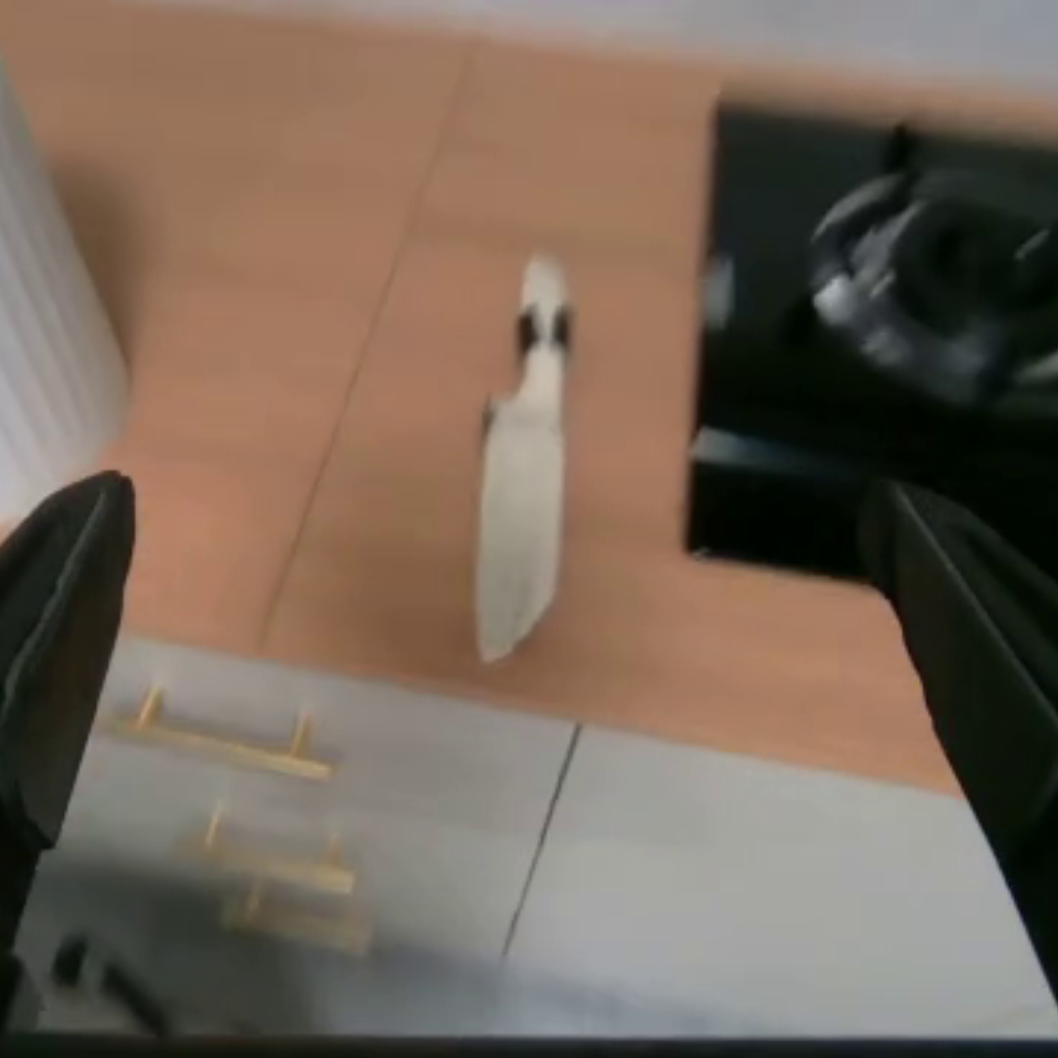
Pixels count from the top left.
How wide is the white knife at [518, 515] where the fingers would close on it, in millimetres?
40 mm
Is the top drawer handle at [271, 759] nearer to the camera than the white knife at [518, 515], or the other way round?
the white knife
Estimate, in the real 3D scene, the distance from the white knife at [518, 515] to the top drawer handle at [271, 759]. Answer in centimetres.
21.6 cm
